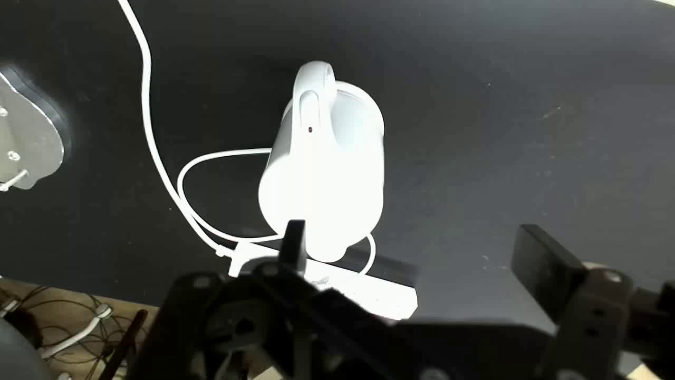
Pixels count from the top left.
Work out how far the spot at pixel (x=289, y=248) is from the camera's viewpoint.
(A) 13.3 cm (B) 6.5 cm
(A) 13.3 cm
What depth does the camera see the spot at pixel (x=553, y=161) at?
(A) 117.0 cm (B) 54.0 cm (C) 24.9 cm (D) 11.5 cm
(B) 54.0 cm
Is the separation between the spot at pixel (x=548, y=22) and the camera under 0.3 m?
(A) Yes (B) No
(B) No
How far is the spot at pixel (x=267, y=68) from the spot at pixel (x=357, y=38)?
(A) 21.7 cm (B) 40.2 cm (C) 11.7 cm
(C) 11.7 cm
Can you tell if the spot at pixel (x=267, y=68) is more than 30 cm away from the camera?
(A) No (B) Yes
(B) Yes
